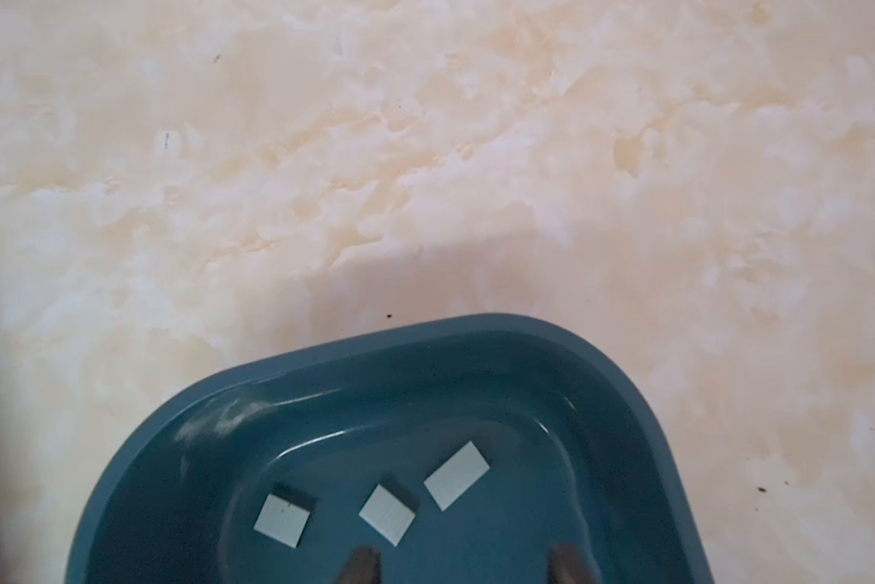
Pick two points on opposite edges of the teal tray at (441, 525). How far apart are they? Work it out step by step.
Real size ≈ 16.5 cm
Endpoints: (79, 525), (693, 525)
Size in pixels = 693 - 79 = 614 px
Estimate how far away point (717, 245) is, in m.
0.23
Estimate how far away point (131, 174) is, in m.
0.24
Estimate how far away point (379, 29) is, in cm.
26.7
